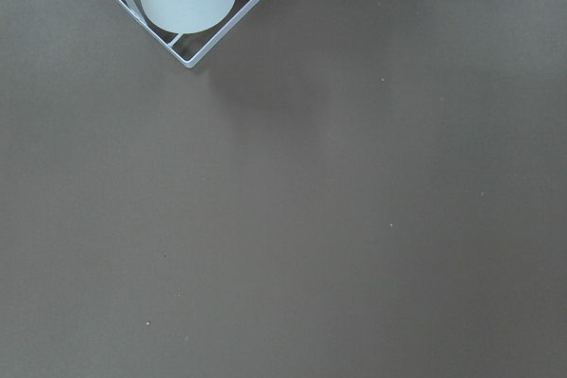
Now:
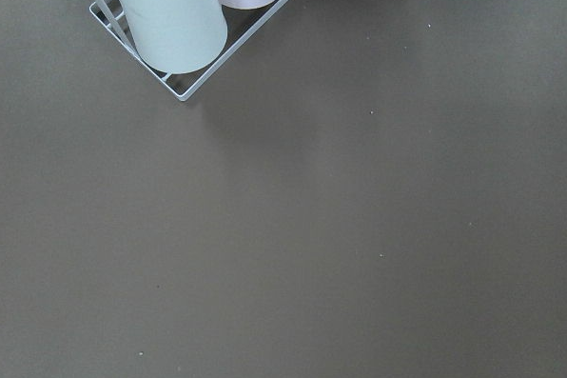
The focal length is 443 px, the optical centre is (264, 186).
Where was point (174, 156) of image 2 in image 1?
[181, 124]
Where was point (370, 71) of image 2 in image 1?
[381, 38]
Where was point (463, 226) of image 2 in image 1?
[476, 195]
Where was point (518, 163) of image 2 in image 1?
[533, 131]
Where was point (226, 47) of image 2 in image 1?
[235, 10]
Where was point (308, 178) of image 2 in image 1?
[318, 146]
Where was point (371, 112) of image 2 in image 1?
[382, 79]
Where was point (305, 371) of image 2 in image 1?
[315, 341]
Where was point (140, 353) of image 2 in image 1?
[147, 323]
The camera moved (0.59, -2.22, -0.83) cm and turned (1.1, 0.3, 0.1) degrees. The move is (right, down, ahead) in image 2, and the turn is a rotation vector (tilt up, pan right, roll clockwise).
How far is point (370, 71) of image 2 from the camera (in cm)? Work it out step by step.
Same point in image 1: (381, 38)
Lens distortion: small
With the camera's turn undone = (381, 38) rotated by (-1.1, -0.3, -0.1) degrees = (378, 47)
Shift in y = 47 - 71 = -24 px
Pixels from centre = 47 - 186 = -139 px
Depth = (focal length * move down - pixels from centre * move ahead) / shift = (443 * (-2.22) - (-139) * (-0.83)) / (-24) = (-983.46 - 115.37) / (-24) = -1098.83 / (-24) = 45.8 cm
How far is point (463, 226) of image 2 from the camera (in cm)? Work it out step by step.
Same point in image 1: (476, 195)
Lens distortion: small
With the camera's turn undone = (476, 195) rotated by (-1.1, -0.3, -0.1) degrees = (473, 203)
Shift in y = 203 - 226 = -23 px
Pixels from centre = 203 - 186 = 17 px
Depth = (focal length * move down - pixels from centre * move ahead) / shift = (443 * (-2.22) - 17 * (-0.83)) / (-23) = (-983.46 - (-14.11)) / (-23) = -969.35 / (-23) = 42.1 cm
